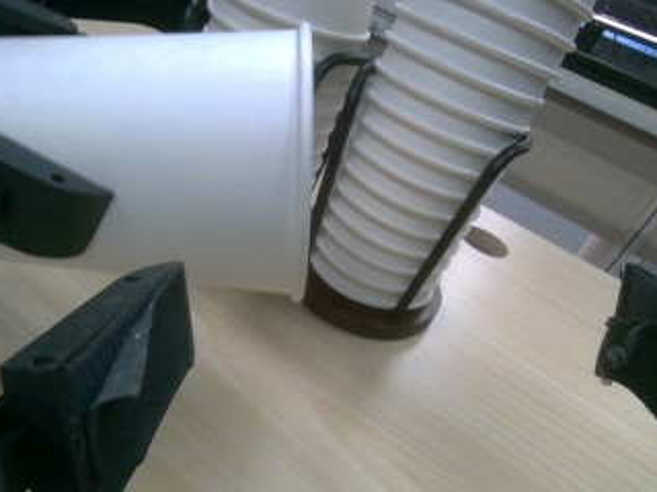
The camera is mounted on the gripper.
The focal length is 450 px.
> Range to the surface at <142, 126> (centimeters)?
Roughly 12.3 centimeters
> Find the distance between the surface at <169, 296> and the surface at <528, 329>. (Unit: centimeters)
Roughly 30.3 centimeters
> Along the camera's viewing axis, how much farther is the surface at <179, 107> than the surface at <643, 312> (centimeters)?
Roughly 4.8 centimeters
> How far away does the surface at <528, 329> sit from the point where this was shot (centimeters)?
Roughly 31.7 centimeters
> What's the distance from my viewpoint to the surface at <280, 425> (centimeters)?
Roughly 19.8 centimeters
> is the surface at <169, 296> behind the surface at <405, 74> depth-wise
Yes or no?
No
